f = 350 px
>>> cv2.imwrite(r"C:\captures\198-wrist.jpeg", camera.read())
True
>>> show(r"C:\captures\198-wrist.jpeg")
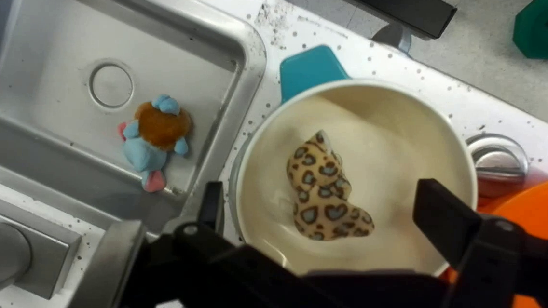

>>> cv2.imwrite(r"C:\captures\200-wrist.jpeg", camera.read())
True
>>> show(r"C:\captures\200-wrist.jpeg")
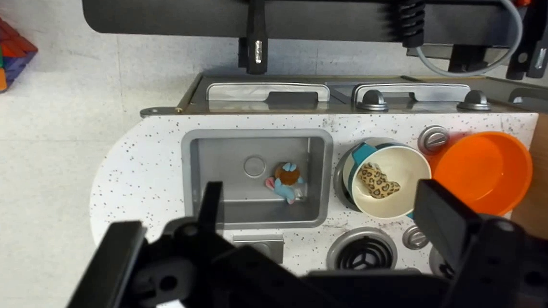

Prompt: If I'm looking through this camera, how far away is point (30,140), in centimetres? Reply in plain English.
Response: The range from the camera to point (30,140) is 117.0 cm.

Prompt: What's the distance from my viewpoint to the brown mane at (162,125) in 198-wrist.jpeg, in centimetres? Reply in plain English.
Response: The brown mane at (162,125) in 198-wrist.jpeg lies at roughly 29.5 cm from the camera.

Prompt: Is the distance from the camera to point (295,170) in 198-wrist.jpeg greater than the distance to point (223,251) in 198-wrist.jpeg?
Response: Yes.

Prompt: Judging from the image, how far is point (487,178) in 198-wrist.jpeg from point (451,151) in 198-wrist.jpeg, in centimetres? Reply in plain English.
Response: The vector from point (487,178) in 198-wrist.jpeg to point (451,151) in 198-wrist.jpeg has a length of 9.9 cm.

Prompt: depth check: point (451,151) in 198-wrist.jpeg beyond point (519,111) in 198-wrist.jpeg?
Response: No.

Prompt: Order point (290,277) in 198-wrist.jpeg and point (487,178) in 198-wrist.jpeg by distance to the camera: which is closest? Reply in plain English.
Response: Weighing point (290,277) in 198-wrist.jpeg against point (487,178) in 198-wrist.jpeg for camera distance, the nearer is point (290,277) in 198-wrist.jpeg.

